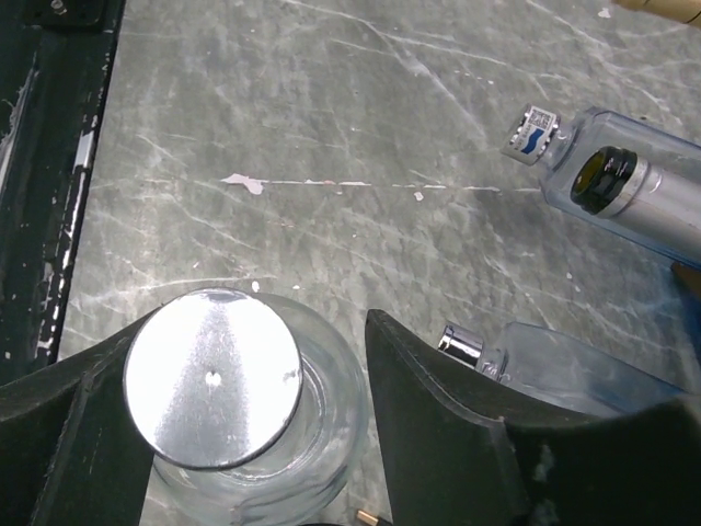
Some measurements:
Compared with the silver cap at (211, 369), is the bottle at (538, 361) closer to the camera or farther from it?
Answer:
farther
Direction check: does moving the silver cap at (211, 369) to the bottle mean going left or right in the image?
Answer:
right
